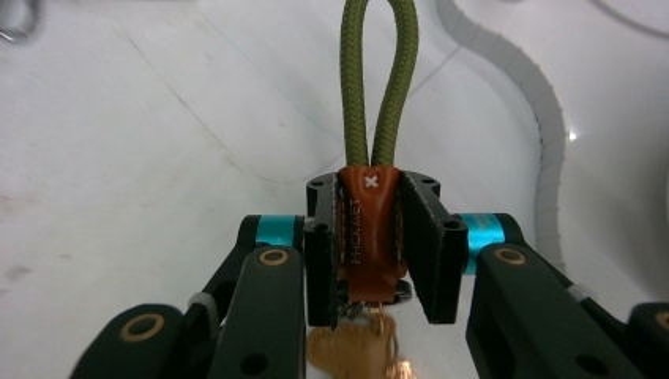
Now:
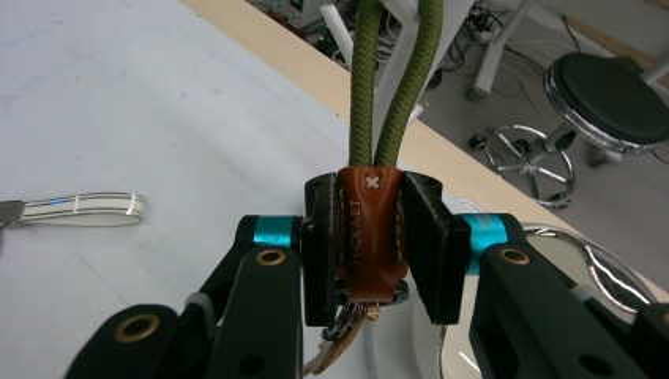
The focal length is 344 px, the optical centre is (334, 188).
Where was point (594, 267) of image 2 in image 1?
out of view
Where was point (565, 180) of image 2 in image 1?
out of view
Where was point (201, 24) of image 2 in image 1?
out of view
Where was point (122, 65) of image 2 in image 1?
out of view
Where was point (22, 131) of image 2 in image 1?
out of view
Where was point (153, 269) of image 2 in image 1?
[217, 59]
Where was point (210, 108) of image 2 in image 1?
out of view
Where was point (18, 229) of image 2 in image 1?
[63, 1]
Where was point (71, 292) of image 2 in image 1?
[120, 81]
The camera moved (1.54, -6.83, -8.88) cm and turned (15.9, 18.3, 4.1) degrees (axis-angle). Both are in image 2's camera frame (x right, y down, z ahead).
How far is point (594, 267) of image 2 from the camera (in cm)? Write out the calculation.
In image 1: out of view, so can't triangulate
Depth by eye: about 17.6 cm
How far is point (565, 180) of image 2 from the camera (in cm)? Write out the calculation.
In image 1: out of view, so can't triangulate
Depth by eye: about 110.2 cm
